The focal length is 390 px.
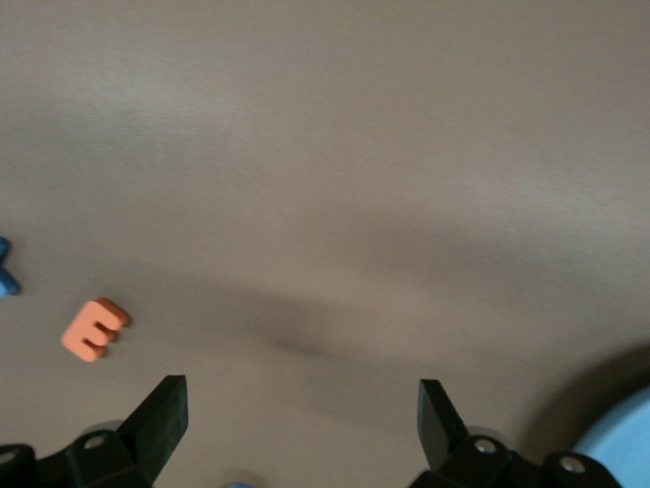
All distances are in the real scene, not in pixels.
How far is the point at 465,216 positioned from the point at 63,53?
0.703 feet

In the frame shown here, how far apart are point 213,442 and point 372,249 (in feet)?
0.467

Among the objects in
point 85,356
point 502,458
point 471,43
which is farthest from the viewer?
point 85,356

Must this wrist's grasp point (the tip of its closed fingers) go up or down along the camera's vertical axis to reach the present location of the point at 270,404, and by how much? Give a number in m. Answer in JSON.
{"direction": "down", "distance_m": 0.024}

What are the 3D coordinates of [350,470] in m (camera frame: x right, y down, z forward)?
(0.013, 0.126, 0.223)

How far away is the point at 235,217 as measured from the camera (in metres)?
0.201

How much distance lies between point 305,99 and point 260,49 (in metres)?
0.032

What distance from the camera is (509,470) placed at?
0.098 m

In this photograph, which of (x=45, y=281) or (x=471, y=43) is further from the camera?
(x=45, y=281)

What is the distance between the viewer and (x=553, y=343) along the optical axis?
0.207m

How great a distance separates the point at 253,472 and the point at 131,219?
15.7 centimetres

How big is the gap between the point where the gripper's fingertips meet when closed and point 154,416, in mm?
61

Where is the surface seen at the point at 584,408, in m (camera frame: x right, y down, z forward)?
(0.139, 0.087, 0.212)

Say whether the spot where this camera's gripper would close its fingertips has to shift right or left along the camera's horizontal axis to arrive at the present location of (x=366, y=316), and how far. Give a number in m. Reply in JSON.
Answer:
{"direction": "right", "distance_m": 0.030}

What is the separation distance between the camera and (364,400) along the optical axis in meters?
0.215

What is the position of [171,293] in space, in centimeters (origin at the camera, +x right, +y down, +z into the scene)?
(-8.4, 2.4, 20.9)

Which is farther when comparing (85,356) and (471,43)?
(85,356)

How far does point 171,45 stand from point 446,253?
170mm

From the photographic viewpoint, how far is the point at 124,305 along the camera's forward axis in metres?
0.211

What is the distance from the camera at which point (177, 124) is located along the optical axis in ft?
0.640

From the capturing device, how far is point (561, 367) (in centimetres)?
20.9

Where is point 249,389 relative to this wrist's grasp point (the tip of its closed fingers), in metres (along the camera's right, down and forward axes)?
(-0.033, 0.016, 0.053)

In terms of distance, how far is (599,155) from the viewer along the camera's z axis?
191 millimetres

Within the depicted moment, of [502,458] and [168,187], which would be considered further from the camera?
[168,187]

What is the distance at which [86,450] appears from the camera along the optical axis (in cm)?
10.0

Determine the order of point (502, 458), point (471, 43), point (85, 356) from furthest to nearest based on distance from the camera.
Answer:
point (85, 356) > point (471, 43) > point (502, 458)

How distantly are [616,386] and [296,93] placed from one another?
8.97 inches
